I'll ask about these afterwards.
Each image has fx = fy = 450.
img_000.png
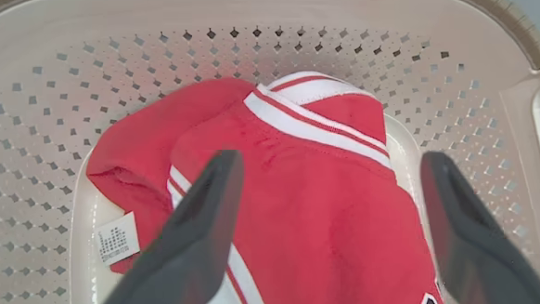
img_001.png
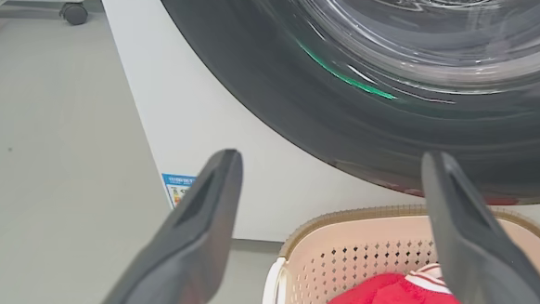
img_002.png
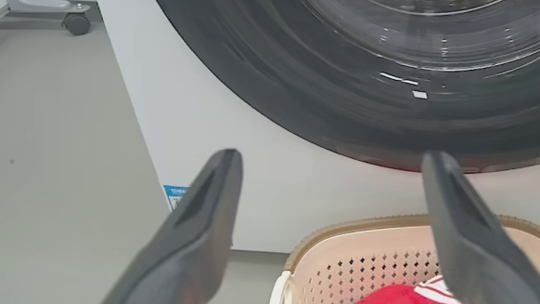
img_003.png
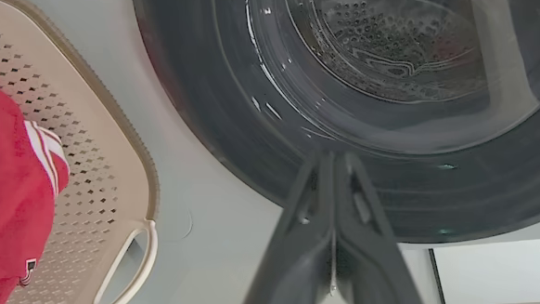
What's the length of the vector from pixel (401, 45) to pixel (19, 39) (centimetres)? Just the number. 33.9
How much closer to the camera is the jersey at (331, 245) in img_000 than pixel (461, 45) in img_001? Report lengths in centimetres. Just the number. 17.8
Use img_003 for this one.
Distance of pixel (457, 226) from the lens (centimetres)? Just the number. 42.6
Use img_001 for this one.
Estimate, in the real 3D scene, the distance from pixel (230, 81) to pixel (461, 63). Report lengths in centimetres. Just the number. 20.1
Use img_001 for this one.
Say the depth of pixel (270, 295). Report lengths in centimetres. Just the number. 37.9
